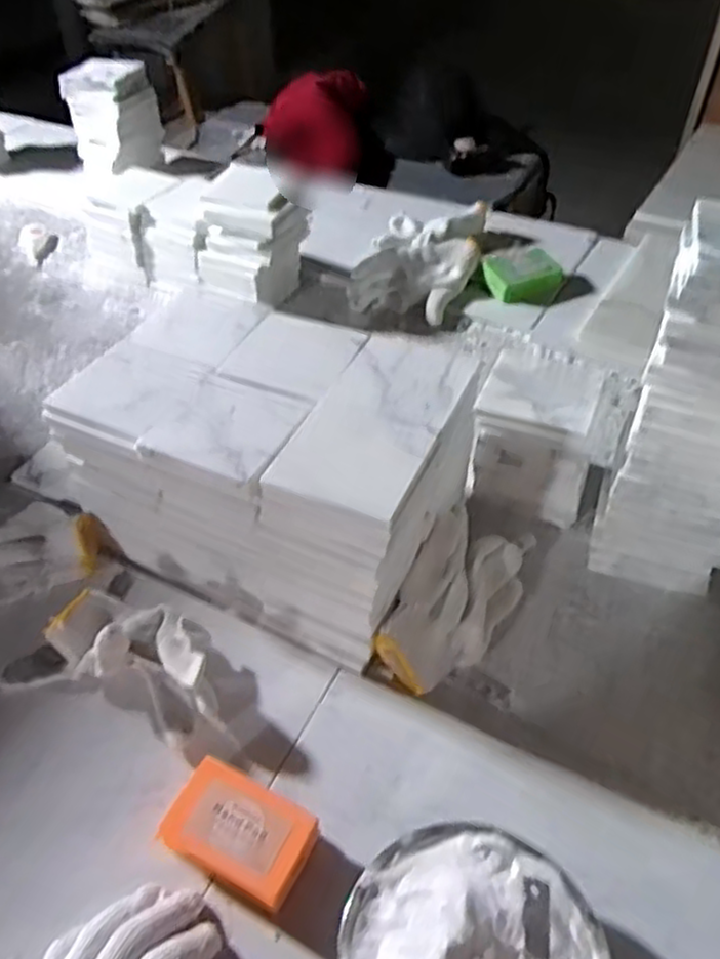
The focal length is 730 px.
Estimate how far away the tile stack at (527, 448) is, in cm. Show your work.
Endpoints: (549, 350), (513, 512)
True size ≈ 16.2 cm
Size in the image = √((549 - 513)² + (512 - 350)²) = 166 px
Distance = focal length × true size / size in the image = 730 × 16.2 / 166 = 71.2 cm
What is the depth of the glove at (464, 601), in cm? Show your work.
Endpoints: (499, 535), (416, 696)
True size ≈ 15.6 cm
Size in the image = √((499 - 416)² + (696 - 535)²) = 181 px
Distance = focal length × true size / size in the image = 730 × 15.6 / 181 = 62.9 cm
